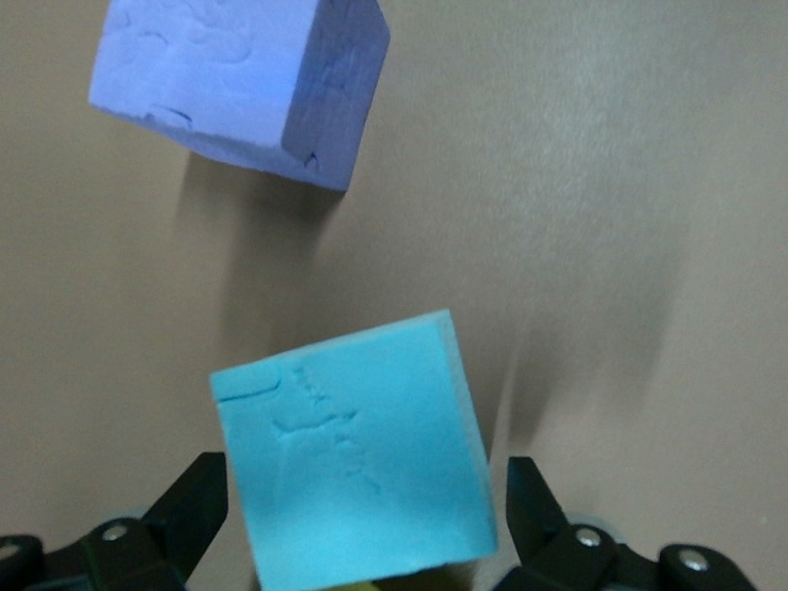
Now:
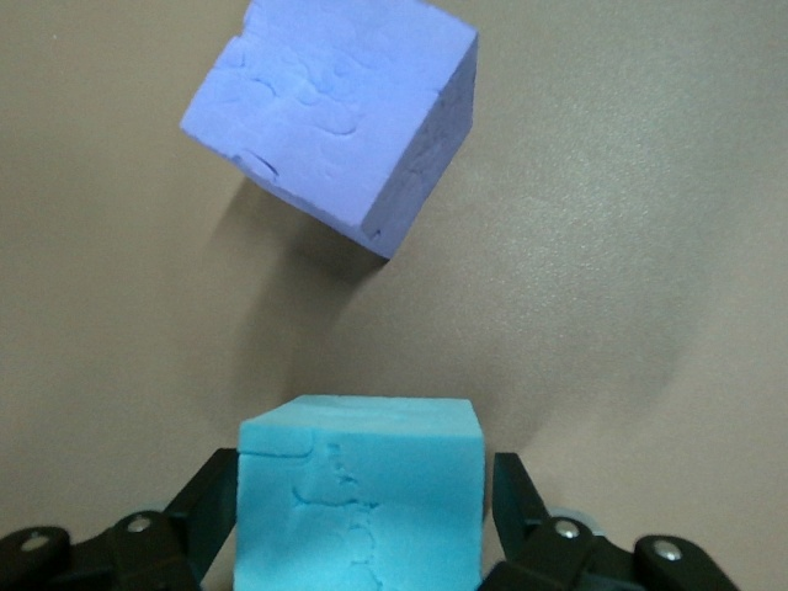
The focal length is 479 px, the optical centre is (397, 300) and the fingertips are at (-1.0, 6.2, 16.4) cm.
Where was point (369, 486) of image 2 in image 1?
[342, 398]
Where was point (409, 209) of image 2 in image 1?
[346, 131]
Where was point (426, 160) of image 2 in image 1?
[342, 73]
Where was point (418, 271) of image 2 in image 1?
[378, 197]
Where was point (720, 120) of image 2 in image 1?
out of view
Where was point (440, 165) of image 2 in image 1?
[365, 80]
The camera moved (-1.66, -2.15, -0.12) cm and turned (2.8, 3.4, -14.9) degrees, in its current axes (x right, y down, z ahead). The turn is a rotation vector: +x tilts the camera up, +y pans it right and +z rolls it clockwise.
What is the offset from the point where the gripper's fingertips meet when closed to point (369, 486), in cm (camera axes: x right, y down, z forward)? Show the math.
Match in image 1: (342, 398)
Lens distortion: small
With the camera's turn undone = (342, 398) rotated by (-2.8, -3.4, 14.9) degrees = (286, 402)
Shift in y = 402 - 486 = -84 px
Pixels from centre = 402 - 300 = 102 px
Depth = (focal length · move down - pixels from centre · move ahead) / shift = (479 · (-2.15) - 102 · (-0.12)) / (-84) = (-1029.85 - (-12.24)) / (-84) = -1017.61 / (-84) = 12.1 cm
Right of the camera = (x - centre x) · depth / focal length = (369 - 397) · 12.1 / 479 = -0.7 cm
Down from the camera = (y - centre y) · depth / focal length = (486 - 300) · 12.1 / 479 = 4.7 cm
From the fingertips = (right, down, depth) - fingertips = (-0.7, 4.7, 12.1) - (-1.0, 6.2, 16.4) = (0.3, -1.5, -4.3) cm
Between the fingers? no
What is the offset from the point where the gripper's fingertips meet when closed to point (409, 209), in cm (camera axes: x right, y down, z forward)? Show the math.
Match in image 1: (346, 131)
Lens distortion: small
With the camera's turn undone = (346, 131) rotated by (-2.8, -3.4, 14.9) degrees = (360, 145)
Shift in y = 145 - 209 = -64 px
Pixels from centre = 145 - 300 = -155 px
Depth = (focal length · move down - pixels from centre · move ahead) / shift = (479 · (-2.15) - (-155) · (-0.12)) / (-64) = (-1029.85 - 18.6) / (-64) = -1048.45 / (-64) = 16.4 cm
Right of the camera = (x - centre x) · depth / focal length = (409 - 397) · 16.4 / 479 = 0.4 cm
Down from the camera = (y - centre y) · depth / focal length = (209 - 300) · 16.4 / 479 = -3.1 cm
From the fingertips = (right, down, depth) - fingertips = (0.4, -3.1, 16.4) - (-1.0, 6.2, 16.4) = (1.4, -9.3, 0.0) cm
Between the fingers? no
